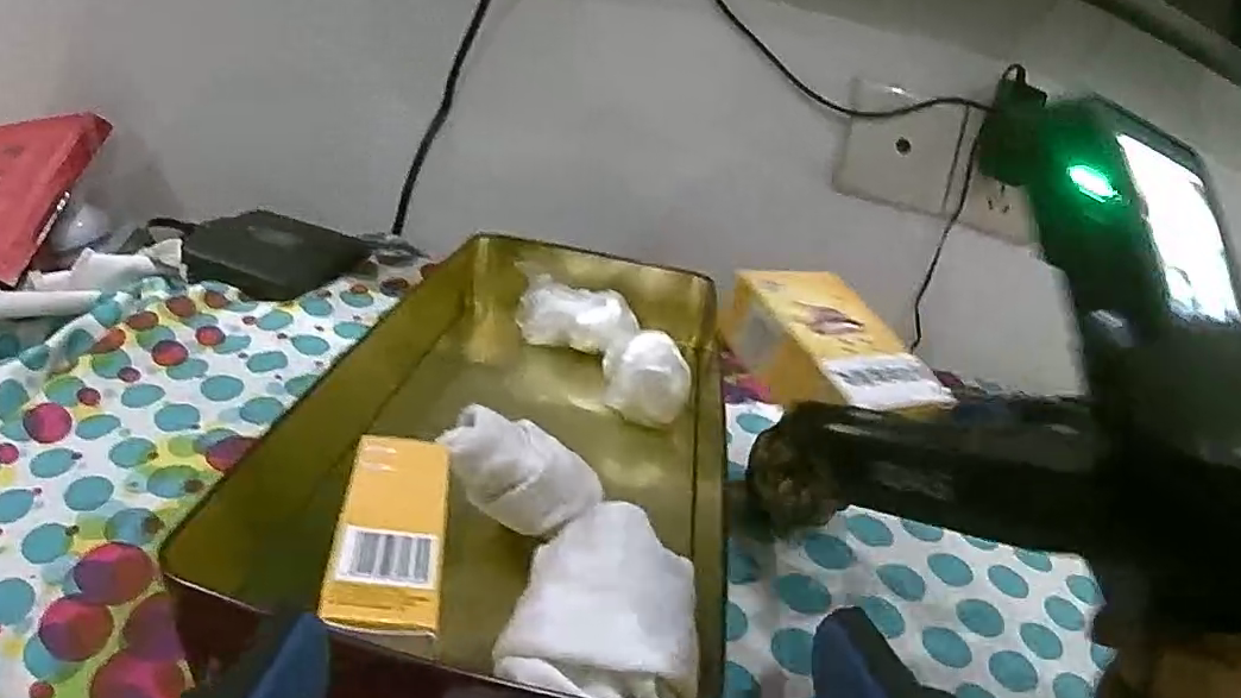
For this photo, is the small yellow carton located at [385, 560] or the tray closer to the camera? Tell me briefly. The small yellow carton, by the look of it.
Could you tell me the width of the small yellow carton located at [385, 560] (cm)? Tell me briefly. Something like 3.0 centimetres.
